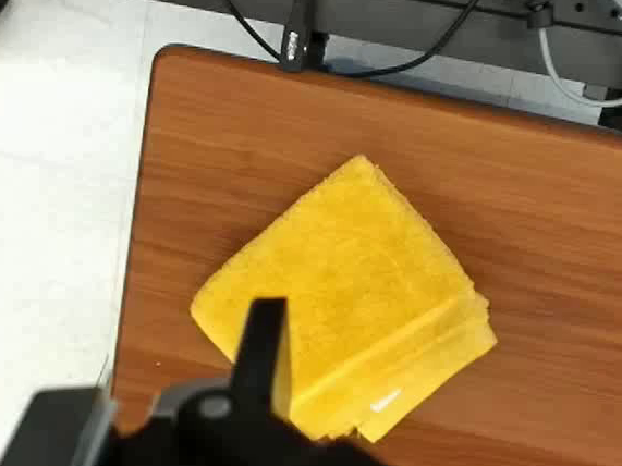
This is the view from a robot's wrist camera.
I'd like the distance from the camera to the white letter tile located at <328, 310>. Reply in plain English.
I can't tell, because I don't see any white letter tile.

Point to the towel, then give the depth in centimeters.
<354, 284>, 57.7 cm

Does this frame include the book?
no

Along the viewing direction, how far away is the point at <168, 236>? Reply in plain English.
Estimated at 61.3 cm.

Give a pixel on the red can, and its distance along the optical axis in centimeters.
I don't see the red can anywhere in the frame.

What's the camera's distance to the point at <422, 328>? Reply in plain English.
Estimated at 56.3 cm.

